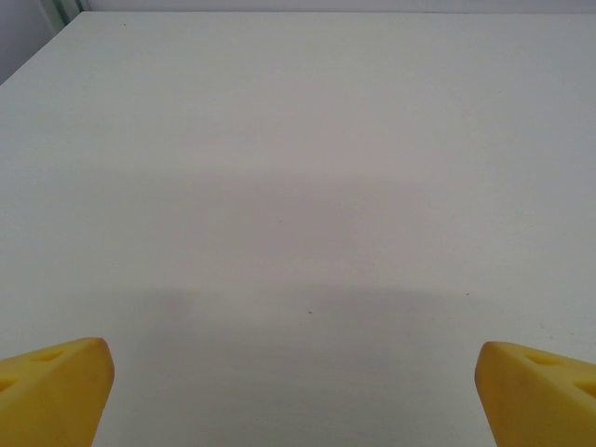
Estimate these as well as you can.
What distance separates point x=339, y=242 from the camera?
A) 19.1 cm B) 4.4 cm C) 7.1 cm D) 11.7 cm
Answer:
A)
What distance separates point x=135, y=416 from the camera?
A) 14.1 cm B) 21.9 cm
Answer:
A)
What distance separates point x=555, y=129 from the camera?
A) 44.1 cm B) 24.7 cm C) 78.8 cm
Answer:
B)
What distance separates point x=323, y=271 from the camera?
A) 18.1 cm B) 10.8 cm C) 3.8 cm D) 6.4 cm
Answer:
A)
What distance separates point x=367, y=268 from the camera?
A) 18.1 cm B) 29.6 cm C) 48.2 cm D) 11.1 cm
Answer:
A)
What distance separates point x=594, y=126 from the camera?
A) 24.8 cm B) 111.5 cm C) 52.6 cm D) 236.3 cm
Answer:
A)
